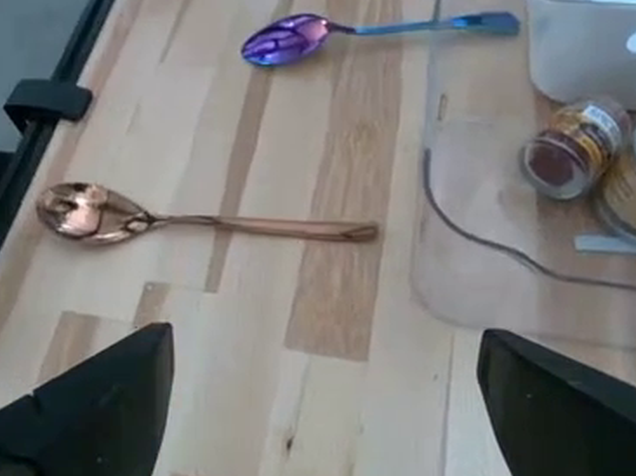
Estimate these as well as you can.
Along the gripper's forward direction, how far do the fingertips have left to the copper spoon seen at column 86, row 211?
8.5 inches.
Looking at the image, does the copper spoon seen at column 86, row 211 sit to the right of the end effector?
Nope.
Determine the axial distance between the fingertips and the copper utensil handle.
9.0 inches.
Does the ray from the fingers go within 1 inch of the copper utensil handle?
Nope.
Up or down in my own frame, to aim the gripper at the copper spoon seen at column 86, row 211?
Down.
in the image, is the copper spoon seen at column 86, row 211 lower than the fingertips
Nope.
